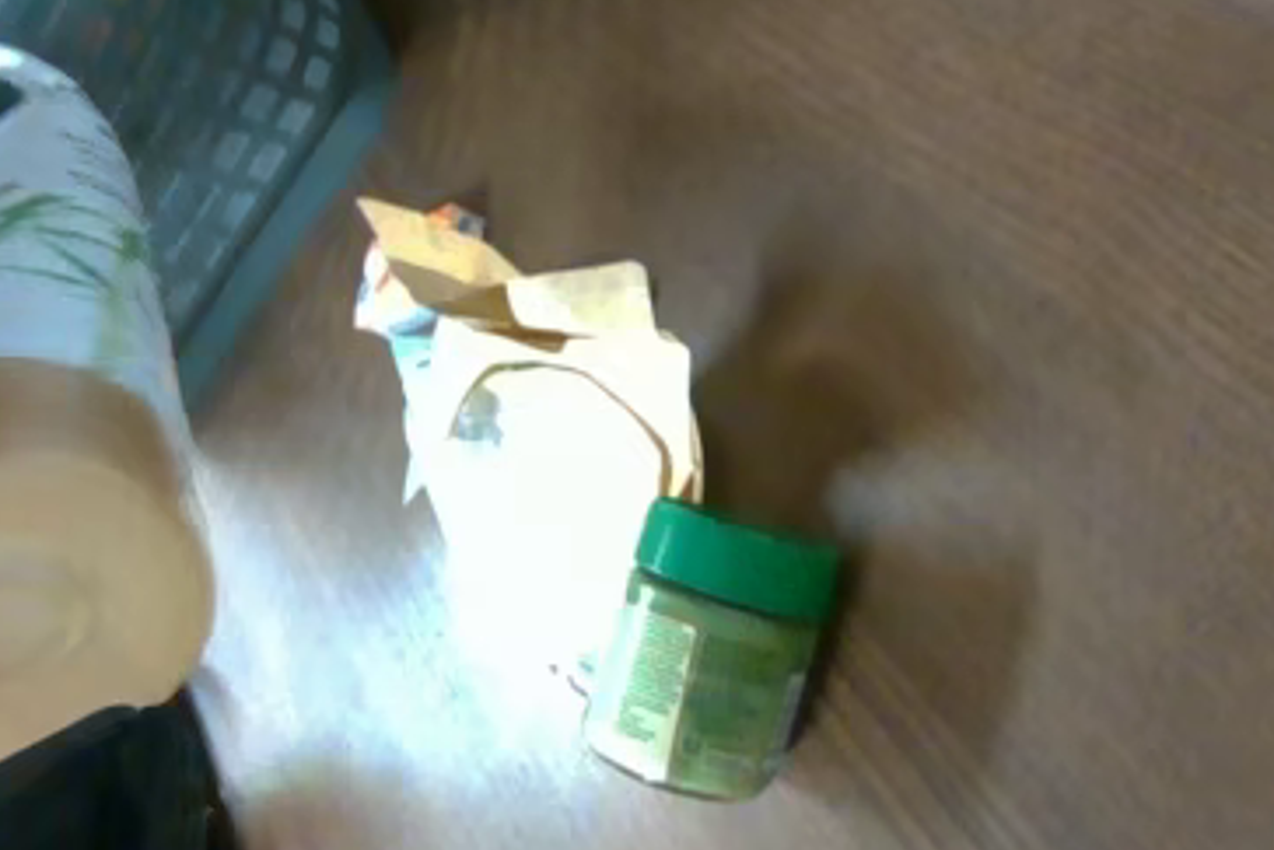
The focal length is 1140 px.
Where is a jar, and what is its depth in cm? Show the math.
Pixel: (726, 610)
Edge pixels: (668, 784), (748, 530)
Span in the image = sqrt((748 - 668)**2 + (784 - 530)**2) = 266 px
Actual span ~ 8.0 cm
Distance = focal length * actual span / span in the image = 1140 * 8.0 / 266 = 34.3 cm
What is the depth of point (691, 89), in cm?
51.3
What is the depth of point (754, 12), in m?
0.498
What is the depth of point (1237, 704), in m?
0.302
